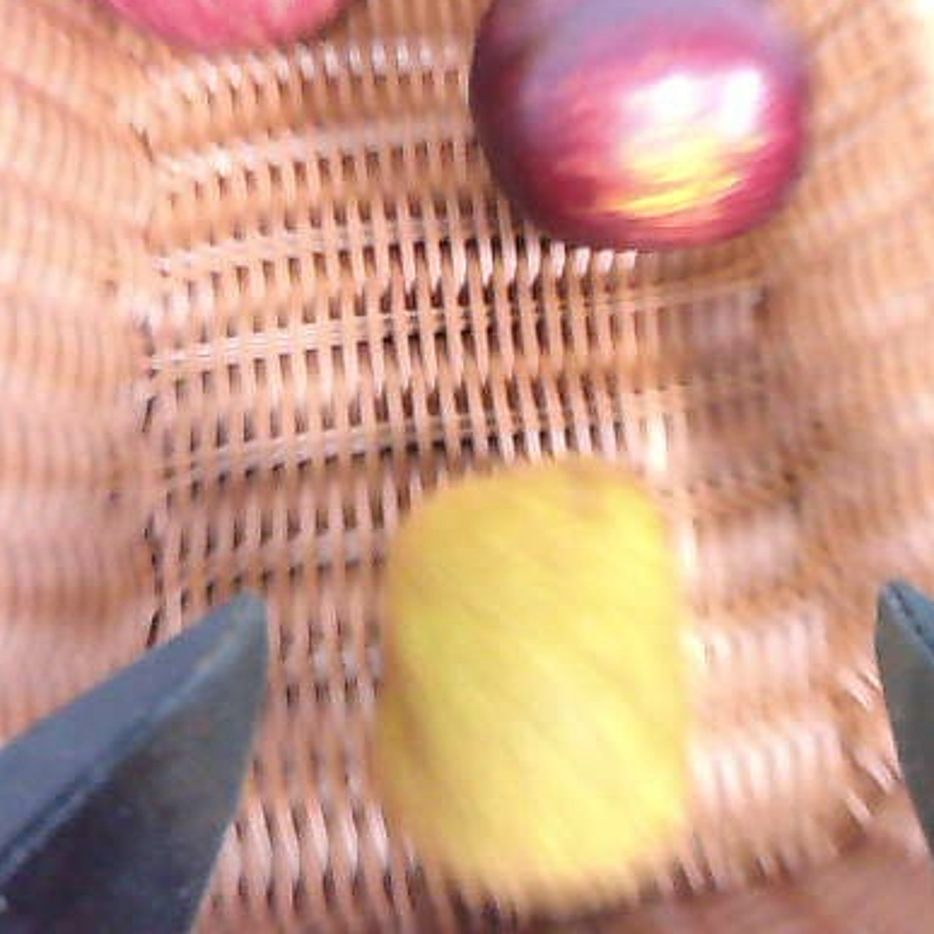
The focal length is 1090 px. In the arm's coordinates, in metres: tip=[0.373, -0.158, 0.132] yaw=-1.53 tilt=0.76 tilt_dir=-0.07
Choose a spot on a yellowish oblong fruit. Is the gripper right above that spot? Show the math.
Yellowish oblong fruit: at (532, 679)
Going straight down, the gripper lands at: (552, 670)
Offset right in the image ≈ -0.003 m
Offset up in the image ≈ -0.001 m
Image right, in the arm's axes = (cos(yaw), sin(yaw)) = (cos(-1.53), sin(-1.53)) = (0.041, -0.999)
Image up, in the arm's axes = (-sin(yaw), cos(yaw)) = (0.999, 0.041)
Move = offset right * image right + offset up * image up = -0.003 * (0.041, -0.999) + (-0.001) * (0.999, 0.041) = (-0.001, 0.003) m
New position = tip + move = (0.373, -0.158) + (-0.001, 0.003) = (0.372, -0.155) m
Distance to move = sqrt((-0.001)^2 + 0.003^2) = 0.003 m
Lined up (within 0.02 m)? 0.003 < 0.02, so yes
